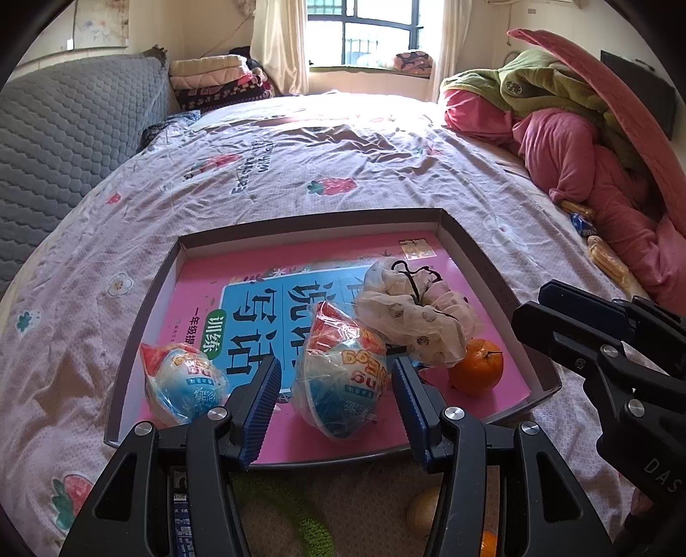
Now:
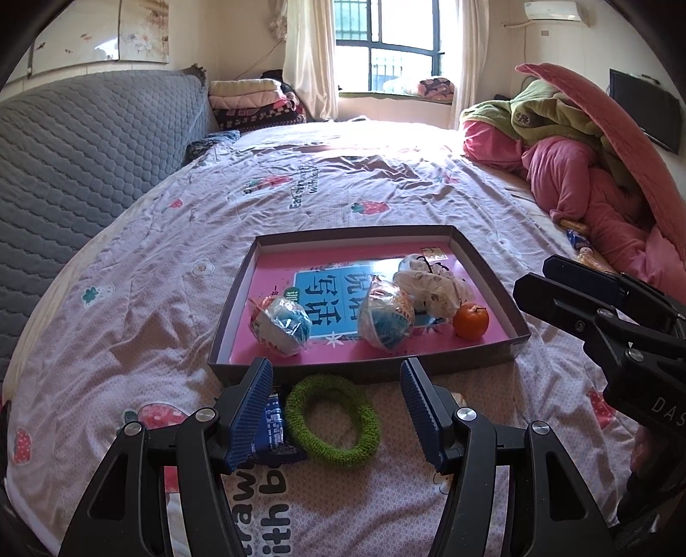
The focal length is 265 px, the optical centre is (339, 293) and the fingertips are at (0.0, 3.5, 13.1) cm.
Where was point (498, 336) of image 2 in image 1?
[517, 392]
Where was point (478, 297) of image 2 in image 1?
[484, 321]
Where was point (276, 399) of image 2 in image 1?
[184, 505]
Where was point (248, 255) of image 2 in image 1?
[165, 264]
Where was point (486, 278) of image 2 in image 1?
[492, 287]
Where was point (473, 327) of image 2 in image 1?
[482, 381]
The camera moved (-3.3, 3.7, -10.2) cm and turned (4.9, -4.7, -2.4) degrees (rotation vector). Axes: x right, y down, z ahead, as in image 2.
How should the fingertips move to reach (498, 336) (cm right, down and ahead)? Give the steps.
Match in image 1: (517, 392)
Lens distortion: too large to triangulate
Depth ≈ 24.0 cm
Right of the camera ≈ 16.8 cm
Down from the camera ≈ 4.5 cm
From the fingertips = (right, down, depth) − fingertips = (16.8, 4.5, 24.0) − (0.0, 3.5, 13.1) = (16.8, 1.0, 10.9) cm
If I closed now, would that point be between the fingertips? no
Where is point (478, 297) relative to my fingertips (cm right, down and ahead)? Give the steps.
Match in image 1: (484, 321)
Lens distortion: noticeable, but triangulation still works here
Without the rotation = (484, 321) rotated by (-4.9, 4.7, 2.4) degrees = (514, 353)
Shift in y = 353 − 297 = 56 px
Pixels from centre = 353 − 293 = 60 px
Depth = (focal length × move down − pixels from centre × move ahead) ÷ shift = (265 × 3.7 − 60 × (-10.2)) ÷ 56 = (980.5 − (-612)) ÷ 56 = 1592.5 ÷ 56 = 28.4 cm
Right of the camera ≈ 16.5 cm
Down from the camera ≈ 0.4 cm
From the fingertips = (right, down, depth) − fingertips = (16.5, 0.4, 28.4) − (0.0, 3.5, 13.1) = (16.5, -3.1, 15.3) cm
If I closed now, would that point be between the fingertips? no
